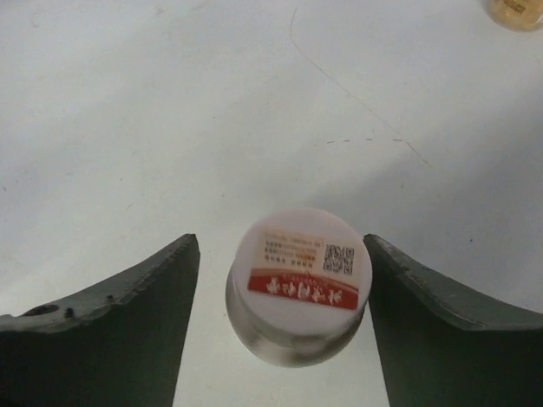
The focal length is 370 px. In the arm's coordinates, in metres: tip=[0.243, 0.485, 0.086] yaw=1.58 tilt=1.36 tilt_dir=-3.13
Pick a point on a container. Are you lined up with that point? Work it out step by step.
Container: pixel (300, 277)
Where the gripper would land if it went straight down: (280, 243)
Error right in the image ≈ 0.005 m
Error up in the image ≈ -0.025 m
Image right, in the arm's axes = (cos(yaw), sin(yaw)) = (cos(1.58), sin(1.58)) = (-0.009, 1.000)
Image up, in the arm's axes = (-sin(yaw), cos(yaw)) = (-1.000, -0.009)
Move = error right * image right + error up * image up = 0.005 * (-0.009, 1.000) + (-0.025) * (-1.000, -0.009) = (0.025, 0.005) m
Goal = tip + move = (0.243, 0.485) + (0.025, 0.005) = (0.268, 0.490) m
Length of the move = sqrt(0.025^2 + 0.005^2) = 0.025 m
Lined up (within 0.02 m)? 0.025 >= 0.02, so no
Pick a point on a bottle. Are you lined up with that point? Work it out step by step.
Bottle: pixel (522, 9)
Where the gripper would land if it went straight down: (280, 243)
Error right in the image ≈ 0.188 m
Error up in the image ≈ 0.212 m
Image right, in the arm's axes = (cos(yaw), sin(yaw)) = (cos(1.58), sin(1.58)) = (-0.009, 1.000)
Image up, in the arm's axes = (-sin(yaw), cos(yaw)) = (-1.000, -0.009)
Move = error right * image right + error up * image up = 0.188 * (-0.009, 1.000) + 0.212 * (-1.000, -0.009) = (-0.214, 0.186) m
Goal = tip + move = (0.243, 0.485) + (-0.214, 0.186) = (0.029, 0.671) m
Length of the move = sqrt((-0.214)^2 + 0.186^2) = 0.284 m
Lined up (within 0.02 m)? 0.284 >= 0.02, so no
